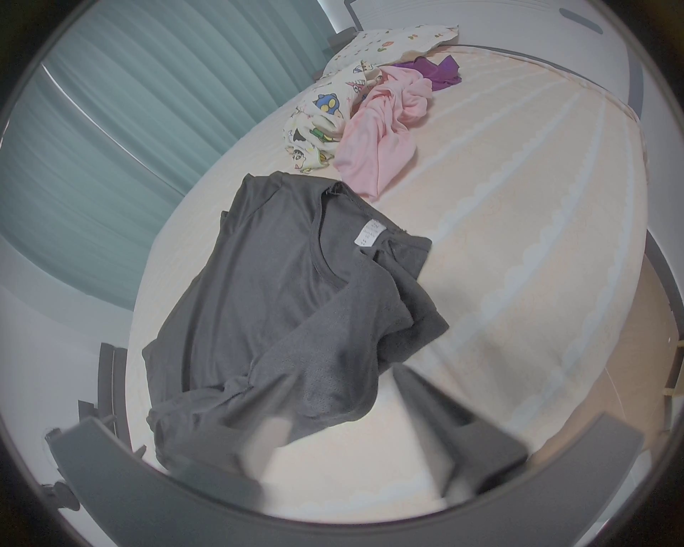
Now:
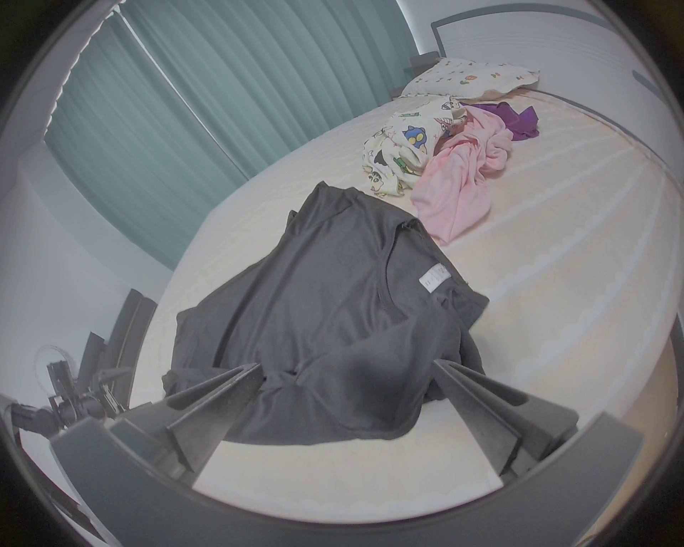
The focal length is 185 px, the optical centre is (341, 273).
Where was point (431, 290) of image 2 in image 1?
[367, 247]
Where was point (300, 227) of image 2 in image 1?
[234, 225]
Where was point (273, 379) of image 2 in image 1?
[230, 386]
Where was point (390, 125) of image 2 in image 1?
[303, 100]
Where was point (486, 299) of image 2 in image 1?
[428, 241]
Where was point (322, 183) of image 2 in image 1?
[248, 175]
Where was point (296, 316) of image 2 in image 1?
[243, 315]
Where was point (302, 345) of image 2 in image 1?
[254, 343]
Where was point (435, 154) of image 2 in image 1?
[351, 116]
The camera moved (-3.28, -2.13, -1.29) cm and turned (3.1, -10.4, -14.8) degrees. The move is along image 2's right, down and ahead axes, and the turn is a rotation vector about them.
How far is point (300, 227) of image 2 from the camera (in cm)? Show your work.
Match in image 1: (234, 225)
Lens distortion: too large to triangulate
Depth by eye ≈ 35.0 cm
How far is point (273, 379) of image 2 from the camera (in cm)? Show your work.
Match in image 1: (230, 386)
Lens distortion: too large to triangulate
Depth by eye ≈ 17.3 cm
